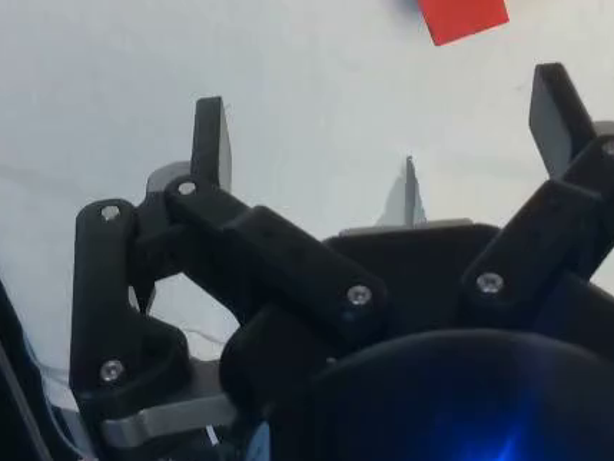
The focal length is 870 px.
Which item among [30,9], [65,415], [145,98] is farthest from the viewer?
[65,415]

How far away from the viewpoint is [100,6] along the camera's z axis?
60.9cm

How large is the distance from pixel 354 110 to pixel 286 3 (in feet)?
0.350

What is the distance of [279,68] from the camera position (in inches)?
25.42

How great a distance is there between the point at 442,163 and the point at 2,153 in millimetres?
361

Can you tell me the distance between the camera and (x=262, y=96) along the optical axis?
0.665 m

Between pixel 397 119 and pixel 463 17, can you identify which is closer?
pixel 463 17

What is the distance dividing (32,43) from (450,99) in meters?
0.314

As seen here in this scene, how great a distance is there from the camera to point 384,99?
0.666 m

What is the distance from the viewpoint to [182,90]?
0.661 m

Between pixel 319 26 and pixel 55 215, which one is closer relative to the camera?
pixel 319 26

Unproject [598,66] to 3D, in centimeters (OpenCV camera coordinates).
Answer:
(21.3, -12.0, 64.8)

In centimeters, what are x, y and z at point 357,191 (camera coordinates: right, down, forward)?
(4.2, -3.3, 73.6)

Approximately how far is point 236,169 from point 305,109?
0.276 feet

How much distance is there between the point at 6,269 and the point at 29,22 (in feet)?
0.928

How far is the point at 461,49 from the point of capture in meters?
0.635

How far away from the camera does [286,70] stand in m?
0.648

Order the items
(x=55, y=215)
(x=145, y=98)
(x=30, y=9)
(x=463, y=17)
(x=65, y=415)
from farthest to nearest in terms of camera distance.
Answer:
(x=65, y=415)
(x=55, y=215)
(x=145, y=98)
(x=30, y=9)
(x=463, y=17)

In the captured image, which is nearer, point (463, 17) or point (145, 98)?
point (463, 17)

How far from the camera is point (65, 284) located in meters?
0.828

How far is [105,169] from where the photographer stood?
721 millimetres

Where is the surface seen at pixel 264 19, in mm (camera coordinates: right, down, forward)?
(-30, -150, 616)

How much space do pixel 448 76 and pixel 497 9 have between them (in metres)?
0.101
